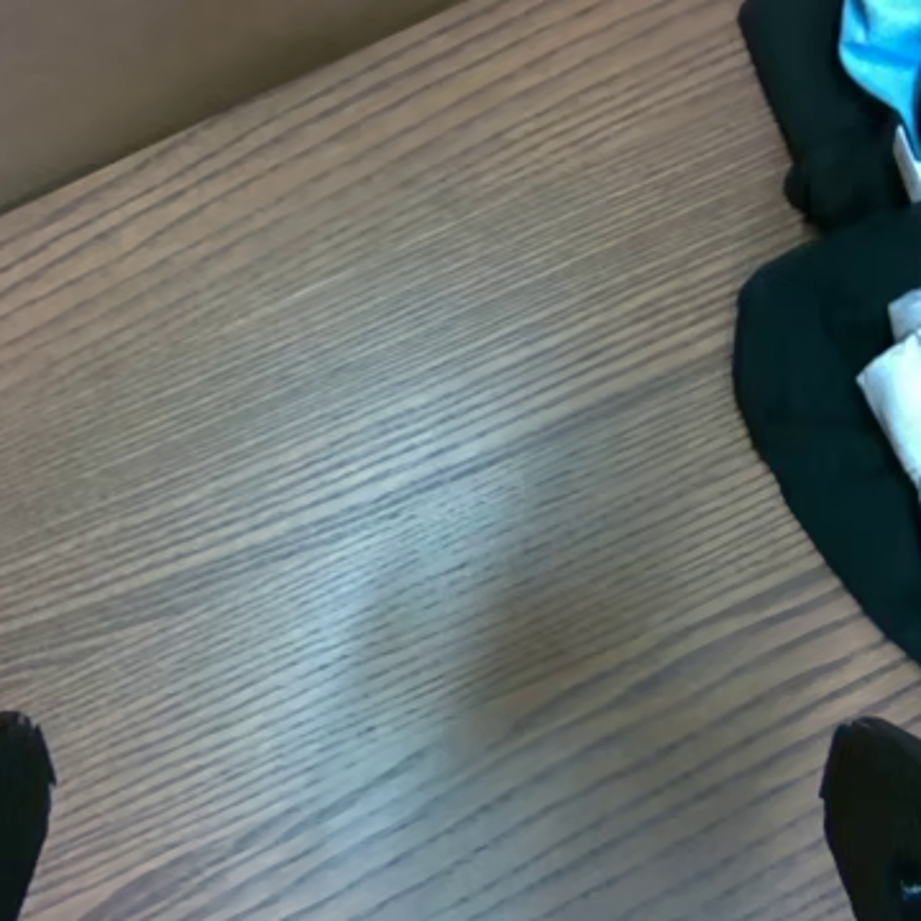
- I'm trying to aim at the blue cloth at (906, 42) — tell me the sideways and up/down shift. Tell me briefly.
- 15.8 centimetres right and 8.4 centimetres up, roughly.
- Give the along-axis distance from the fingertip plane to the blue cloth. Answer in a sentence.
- The blue cloth is 24.2 centimetres ahead.
